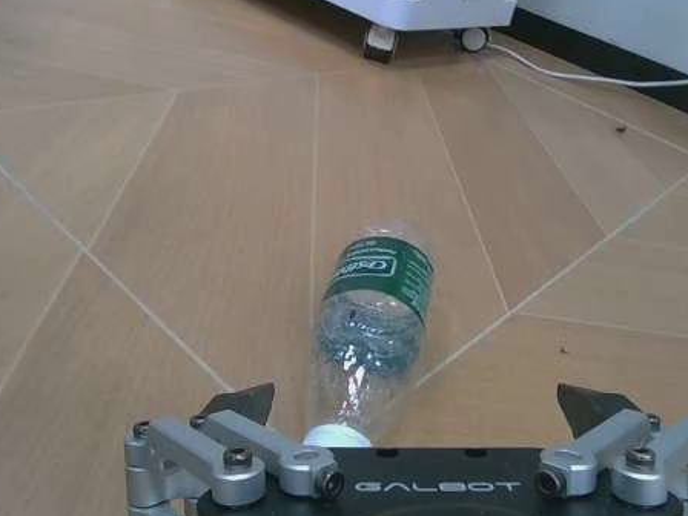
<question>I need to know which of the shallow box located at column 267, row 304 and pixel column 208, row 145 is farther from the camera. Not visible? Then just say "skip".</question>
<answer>skip</answer>
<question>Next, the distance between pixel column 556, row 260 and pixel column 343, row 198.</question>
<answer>About 189 mm.</answer>
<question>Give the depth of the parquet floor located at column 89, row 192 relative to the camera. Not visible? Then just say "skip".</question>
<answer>About 438 mm.</answer>
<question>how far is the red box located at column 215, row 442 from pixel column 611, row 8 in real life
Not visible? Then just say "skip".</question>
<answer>skip</answer>
